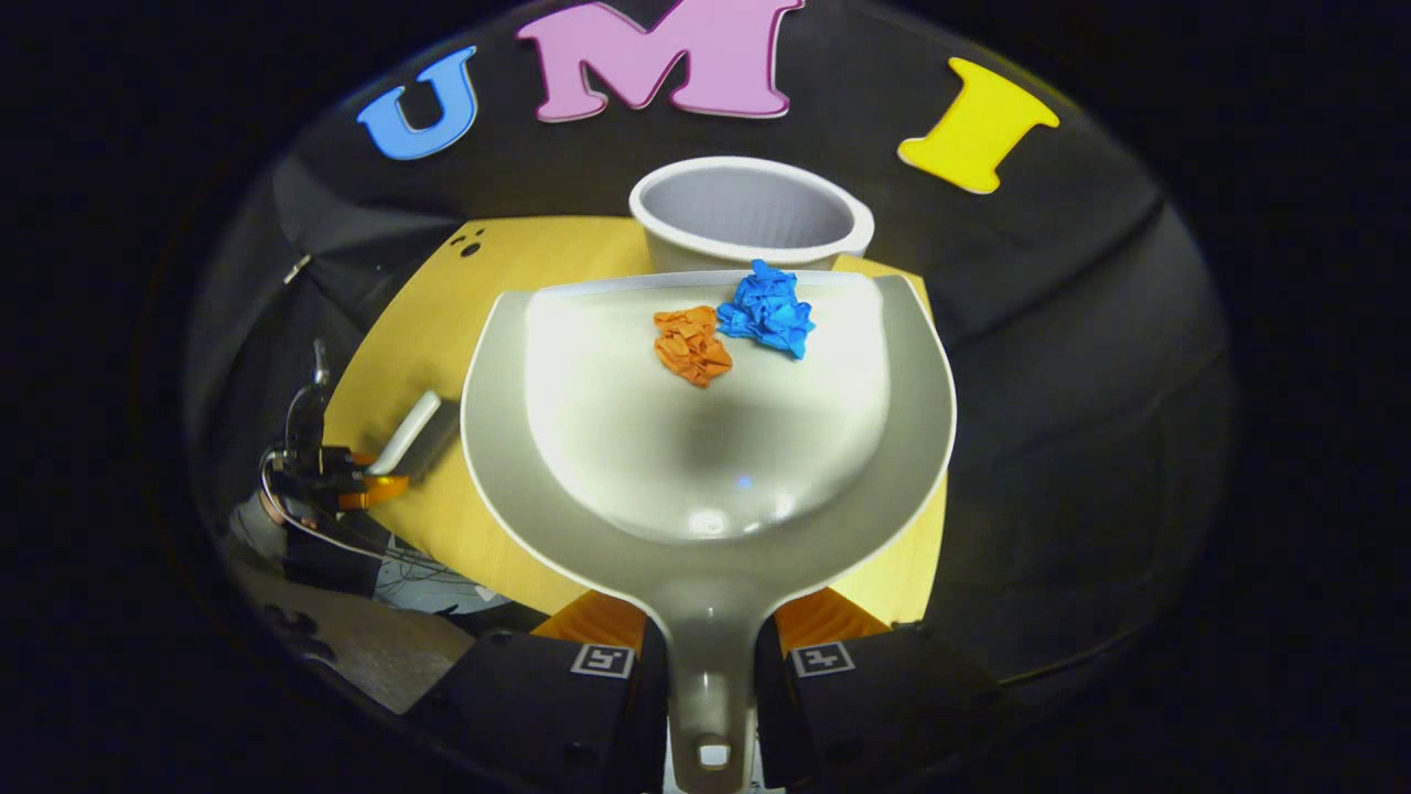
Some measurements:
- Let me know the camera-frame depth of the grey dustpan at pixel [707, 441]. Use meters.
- Estimated at 0.156 meters.
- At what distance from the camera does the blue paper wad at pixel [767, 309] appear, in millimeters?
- Maybe 161 millimeters.
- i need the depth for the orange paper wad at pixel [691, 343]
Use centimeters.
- 16.7 centimeters, roughly.
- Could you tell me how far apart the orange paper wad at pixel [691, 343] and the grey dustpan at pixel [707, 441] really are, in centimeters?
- Straight line: 5.3 centimeters.
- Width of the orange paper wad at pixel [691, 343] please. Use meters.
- The orange paper wad at pixel [691, 343]: about 0.031 meters.
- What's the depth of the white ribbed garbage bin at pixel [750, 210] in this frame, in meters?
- Depth: 0.405 meters.
